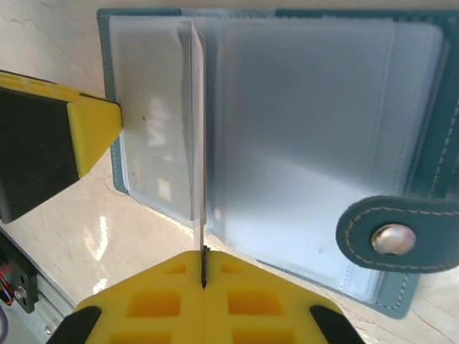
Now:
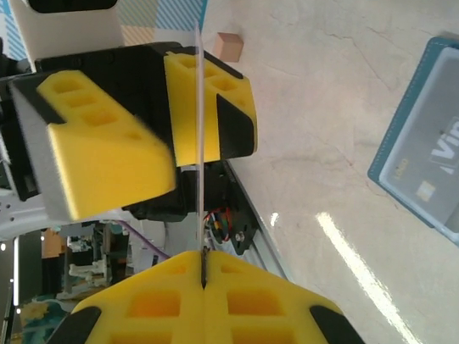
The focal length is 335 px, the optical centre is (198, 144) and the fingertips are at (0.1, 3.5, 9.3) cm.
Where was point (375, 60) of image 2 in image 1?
[62, 42]
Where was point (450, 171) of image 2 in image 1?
[170, 158]
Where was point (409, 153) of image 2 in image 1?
[135, 153]
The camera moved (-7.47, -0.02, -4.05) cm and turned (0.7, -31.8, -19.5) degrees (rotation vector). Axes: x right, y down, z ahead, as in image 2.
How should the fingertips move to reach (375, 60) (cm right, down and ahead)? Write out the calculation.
Same point in image 1: (62, 42)
Lens distortion: small
Corrected for the turn = (62, 42) rotated by (-0.7, 31.8, 19.5) degrees = (291, 43)
Disparity in x = 291 - 375 = -84 px
Pixels from centre = 291 - 198 = 93 px
Depth = (focal length * move right - pixels from centre * move ahead) / disparity = (335 * (-7.47) - 93 * (-4.05)) / (-84) = (-2502.45 - (-376.65)) / (-84) = -2125.8 / (-84) = 25.3 cm
Right of the camera: about 13.6 cm
Down from the camera: about -6.4 cm
Offset = (right, down, depth) - fingertips = (13.6, -6.4, 25.3) - (0.1, 3.5, 9.3) = (13.5, -9.9, 16.0) cm
Would closing now pinch that exact spot? no
